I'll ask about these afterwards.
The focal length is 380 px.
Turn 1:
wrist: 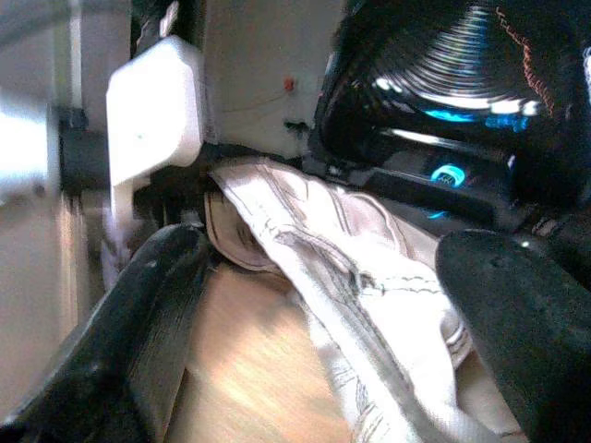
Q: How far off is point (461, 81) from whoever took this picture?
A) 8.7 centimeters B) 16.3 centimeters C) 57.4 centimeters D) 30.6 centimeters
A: C
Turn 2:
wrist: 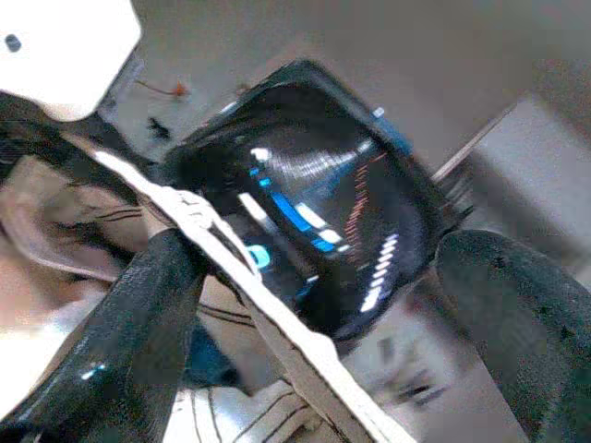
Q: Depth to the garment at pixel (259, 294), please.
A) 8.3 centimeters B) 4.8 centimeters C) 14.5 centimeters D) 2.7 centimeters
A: A
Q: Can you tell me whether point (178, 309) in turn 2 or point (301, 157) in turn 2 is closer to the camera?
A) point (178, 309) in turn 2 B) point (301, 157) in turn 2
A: A
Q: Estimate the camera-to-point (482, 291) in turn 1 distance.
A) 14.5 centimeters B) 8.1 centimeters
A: B
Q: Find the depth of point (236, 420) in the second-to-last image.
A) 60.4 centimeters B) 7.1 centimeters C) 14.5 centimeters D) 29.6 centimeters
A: D
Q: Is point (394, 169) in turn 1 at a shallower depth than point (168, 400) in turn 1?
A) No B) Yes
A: A
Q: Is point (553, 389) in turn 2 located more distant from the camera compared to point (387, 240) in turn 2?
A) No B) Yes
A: A
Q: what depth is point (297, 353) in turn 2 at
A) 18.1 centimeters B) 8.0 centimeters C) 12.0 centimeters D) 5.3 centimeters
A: B
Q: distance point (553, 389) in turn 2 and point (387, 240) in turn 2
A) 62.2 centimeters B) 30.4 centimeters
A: A
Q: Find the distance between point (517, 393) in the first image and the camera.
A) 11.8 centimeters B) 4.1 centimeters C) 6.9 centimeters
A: C
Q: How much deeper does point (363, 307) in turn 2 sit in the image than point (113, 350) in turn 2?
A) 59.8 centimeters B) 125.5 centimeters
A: A
